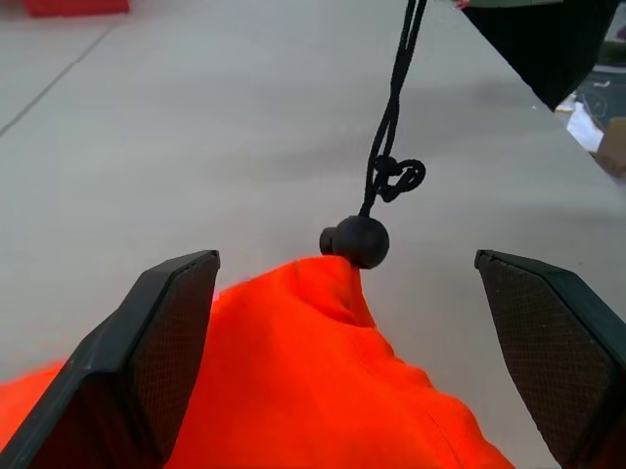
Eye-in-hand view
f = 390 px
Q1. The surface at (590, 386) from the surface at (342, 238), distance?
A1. About 6.9 cm.

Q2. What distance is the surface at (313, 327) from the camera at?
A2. About 10.1 cm.

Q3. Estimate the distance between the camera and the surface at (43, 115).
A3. About 26.5 cm.

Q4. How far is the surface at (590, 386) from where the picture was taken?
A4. About 6.2 cm.

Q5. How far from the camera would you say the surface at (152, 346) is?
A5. About 6.3 cm.

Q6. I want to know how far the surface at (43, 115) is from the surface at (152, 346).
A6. About 27.8 cm.

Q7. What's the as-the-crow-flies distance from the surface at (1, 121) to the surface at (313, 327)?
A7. About 28.1 cm.

